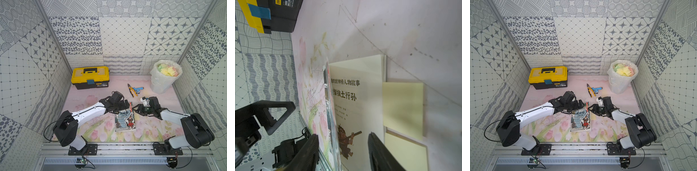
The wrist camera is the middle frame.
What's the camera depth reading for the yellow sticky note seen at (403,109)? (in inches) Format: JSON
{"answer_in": 4.3}
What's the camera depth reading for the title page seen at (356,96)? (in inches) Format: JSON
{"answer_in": 6.5}
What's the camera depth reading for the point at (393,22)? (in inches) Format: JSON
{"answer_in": 4.1}
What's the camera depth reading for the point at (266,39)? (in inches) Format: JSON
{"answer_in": 21.4}
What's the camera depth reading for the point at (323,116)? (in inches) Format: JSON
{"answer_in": 11.7}
